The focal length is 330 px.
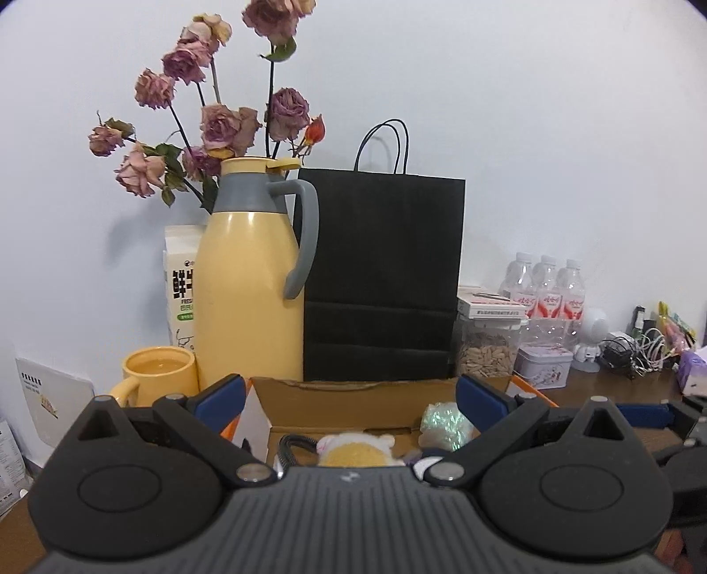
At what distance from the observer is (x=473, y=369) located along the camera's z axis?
49.5cm

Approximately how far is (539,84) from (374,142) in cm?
40.9

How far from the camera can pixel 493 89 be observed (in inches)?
20.81

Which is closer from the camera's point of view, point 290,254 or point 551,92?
point 290,254

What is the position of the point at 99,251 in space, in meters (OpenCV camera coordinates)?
(-0.574, -0.100, 0.586)

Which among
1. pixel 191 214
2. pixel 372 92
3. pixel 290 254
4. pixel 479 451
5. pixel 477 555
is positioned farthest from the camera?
pixel 191 214

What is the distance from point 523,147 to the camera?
55.2 centimetres

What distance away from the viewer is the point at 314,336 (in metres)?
0.50

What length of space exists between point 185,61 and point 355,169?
341mm

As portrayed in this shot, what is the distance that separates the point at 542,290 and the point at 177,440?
650 millimetres

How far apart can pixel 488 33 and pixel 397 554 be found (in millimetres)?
813

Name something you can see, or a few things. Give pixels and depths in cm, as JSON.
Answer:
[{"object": "yellow mug", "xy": [155, 375], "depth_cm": 31.1}]

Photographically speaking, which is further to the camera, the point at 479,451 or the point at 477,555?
the point at 479,451

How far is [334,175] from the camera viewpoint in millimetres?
471

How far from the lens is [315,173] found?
471mm

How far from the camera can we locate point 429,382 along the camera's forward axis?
36.9cm

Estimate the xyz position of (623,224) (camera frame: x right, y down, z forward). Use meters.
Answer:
(0.649, -0.169, 0.575)

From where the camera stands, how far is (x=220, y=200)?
0.35 metres
